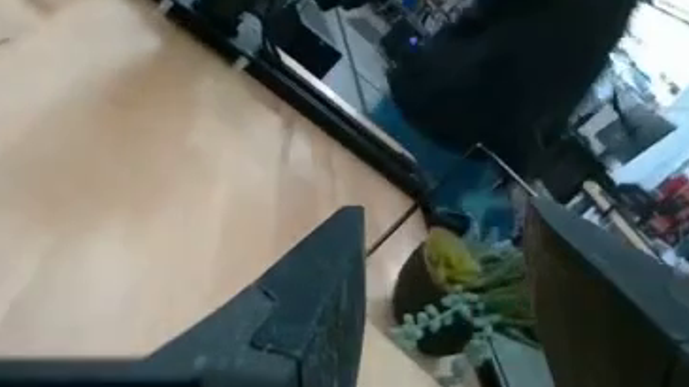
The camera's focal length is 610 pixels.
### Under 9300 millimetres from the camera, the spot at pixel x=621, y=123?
yes

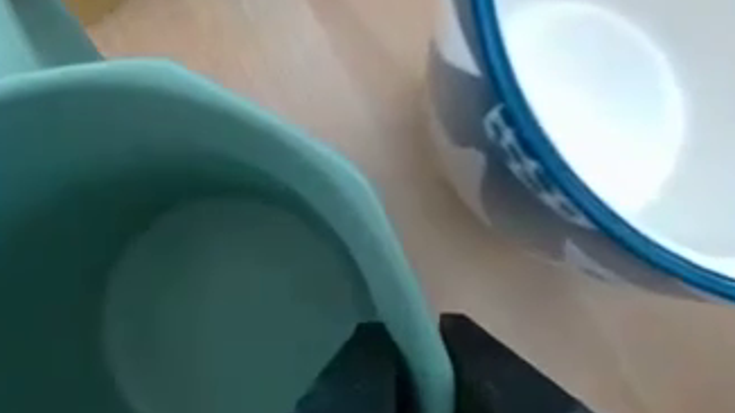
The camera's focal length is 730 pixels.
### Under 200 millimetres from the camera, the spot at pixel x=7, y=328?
yes

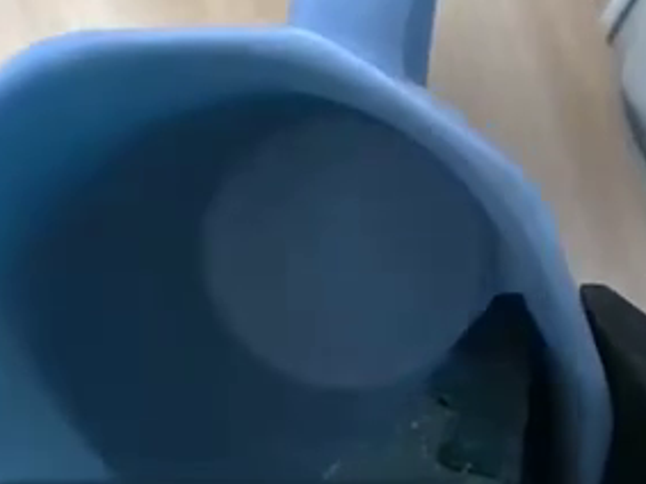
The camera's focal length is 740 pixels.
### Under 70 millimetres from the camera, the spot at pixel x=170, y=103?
no

